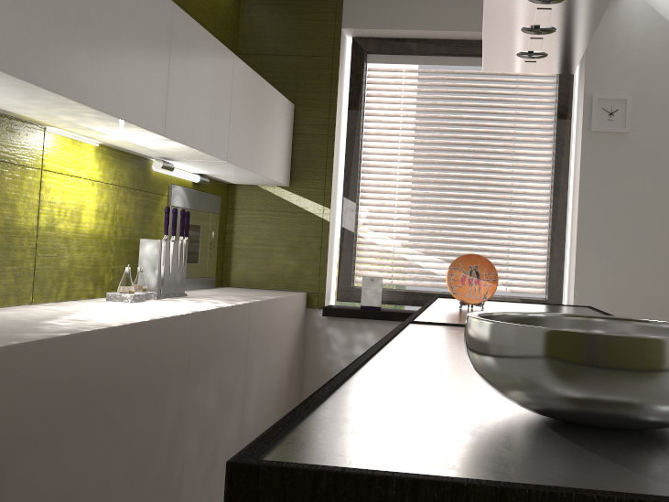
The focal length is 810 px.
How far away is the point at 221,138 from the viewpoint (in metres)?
3.13

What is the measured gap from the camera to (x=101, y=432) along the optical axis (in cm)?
200

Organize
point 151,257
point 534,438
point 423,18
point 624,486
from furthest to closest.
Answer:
1. point 423,18
2. point 151,257
3. point 534,438
4. point 624,486

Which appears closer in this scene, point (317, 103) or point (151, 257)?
point (151, 257)

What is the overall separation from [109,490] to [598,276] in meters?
2.63

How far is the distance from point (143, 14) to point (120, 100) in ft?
0.97

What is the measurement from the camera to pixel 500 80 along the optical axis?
428 cm

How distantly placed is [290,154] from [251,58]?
57 centimetres

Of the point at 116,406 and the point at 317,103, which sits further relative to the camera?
the point at 317,103

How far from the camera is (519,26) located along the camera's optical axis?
231cm

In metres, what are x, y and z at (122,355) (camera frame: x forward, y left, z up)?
(2.08, 0.53, -0.26)

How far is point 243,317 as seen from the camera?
10.3 feet

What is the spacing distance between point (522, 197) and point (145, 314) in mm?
2449

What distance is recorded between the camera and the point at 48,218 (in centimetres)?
259

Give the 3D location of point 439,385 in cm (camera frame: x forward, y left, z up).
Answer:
(106, -14, -18)

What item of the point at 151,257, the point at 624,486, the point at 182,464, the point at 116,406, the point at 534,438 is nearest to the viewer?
the point at 624,486

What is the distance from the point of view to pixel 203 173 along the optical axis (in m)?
3.80

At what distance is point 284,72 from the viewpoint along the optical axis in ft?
14.1

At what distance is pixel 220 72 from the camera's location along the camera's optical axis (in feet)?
10.1

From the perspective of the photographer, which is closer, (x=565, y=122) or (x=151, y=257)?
(x=151, y=257)

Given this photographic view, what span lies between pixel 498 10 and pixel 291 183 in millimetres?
2219

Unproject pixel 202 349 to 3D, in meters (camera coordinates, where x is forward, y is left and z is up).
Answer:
(2.68, 0.43, -0.32)

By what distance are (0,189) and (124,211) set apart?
2.62 ft
